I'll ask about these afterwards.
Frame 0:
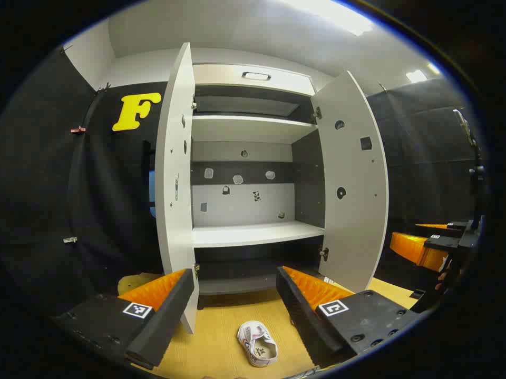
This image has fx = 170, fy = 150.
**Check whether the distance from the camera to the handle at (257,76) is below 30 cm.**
no

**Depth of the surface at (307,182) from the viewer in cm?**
71 cm

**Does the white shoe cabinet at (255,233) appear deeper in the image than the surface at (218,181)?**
no

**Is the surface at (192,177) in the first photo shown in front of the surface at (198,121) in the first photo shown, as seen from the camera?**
no

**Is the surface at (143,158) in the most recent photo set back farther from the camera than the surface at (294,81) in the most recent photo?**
yes

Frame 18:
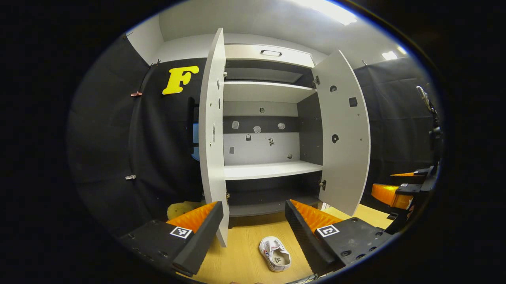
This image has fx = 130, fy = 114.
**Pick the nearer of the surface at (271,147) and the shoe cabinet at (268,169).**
the shoe cabinet at (268,169)

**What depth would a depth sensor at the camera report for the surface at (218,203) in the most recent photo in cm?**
15 cm

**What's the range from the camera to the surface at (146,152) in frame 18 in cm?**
71 cm

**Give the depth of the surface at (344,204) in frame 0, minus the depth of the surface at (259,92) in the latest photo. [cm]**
-17 cm

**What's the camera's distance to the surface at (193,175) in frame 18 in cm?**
79 cm

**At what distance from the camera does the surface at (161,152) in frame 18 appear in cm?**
74 cm

